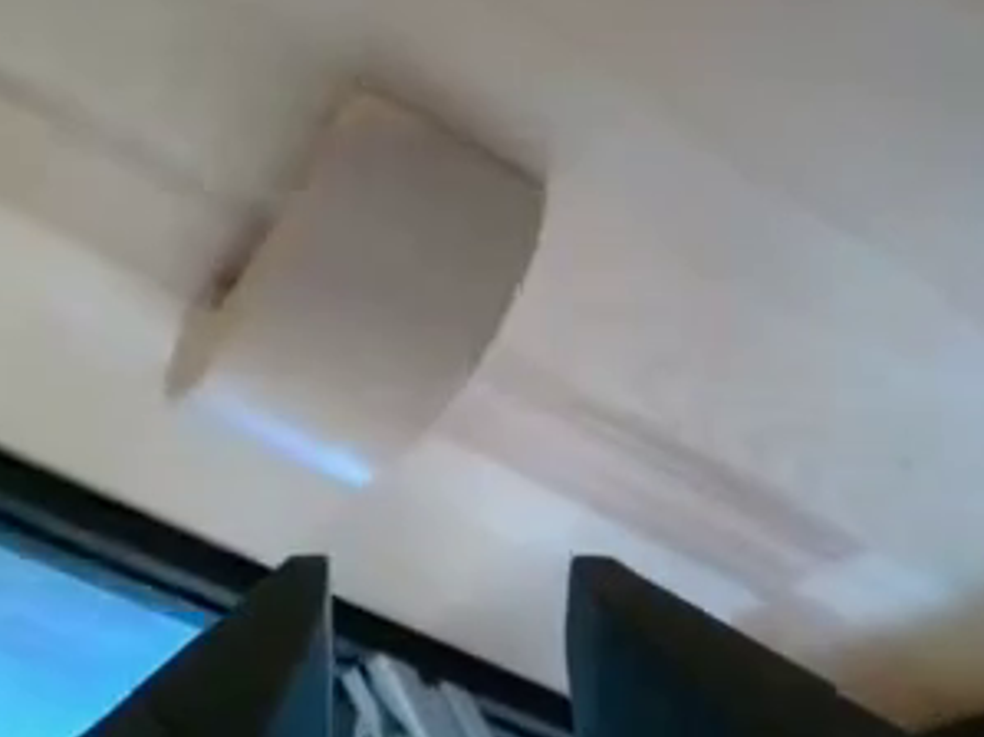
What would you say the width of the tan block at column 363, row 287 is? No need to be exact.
4 centimetres.
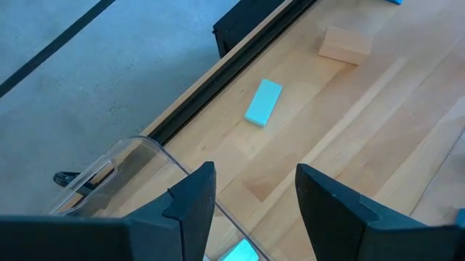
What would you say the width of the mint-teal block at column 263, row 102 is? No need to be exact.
3 centimetres.
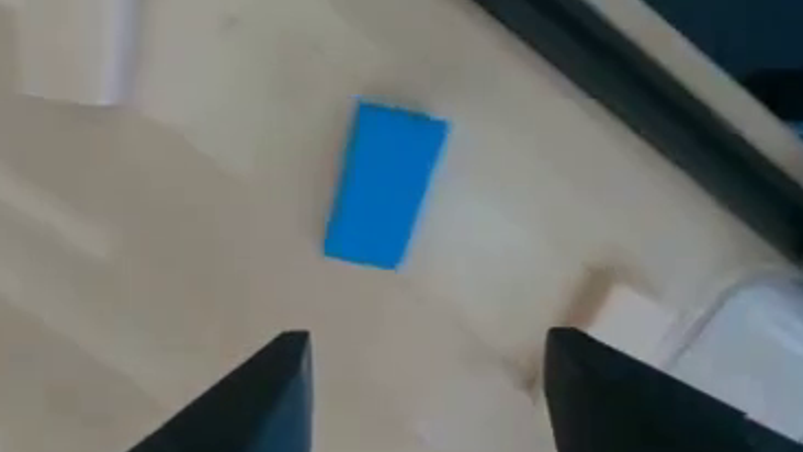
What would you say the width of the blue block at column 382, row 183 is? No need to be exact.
3 centimetres.
